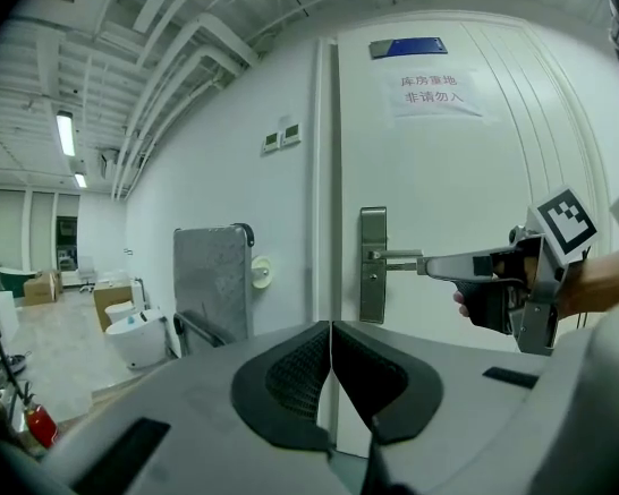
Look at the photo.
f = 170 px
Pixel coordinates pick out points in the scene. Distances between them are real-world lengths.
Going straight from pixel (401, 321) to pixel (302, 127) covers 76.2 centimetres.
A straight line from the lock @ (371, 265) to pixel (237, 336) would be 49.2 centimetres long.
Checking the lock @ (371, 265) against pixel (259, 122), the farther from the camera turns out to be pixel (259, 122).
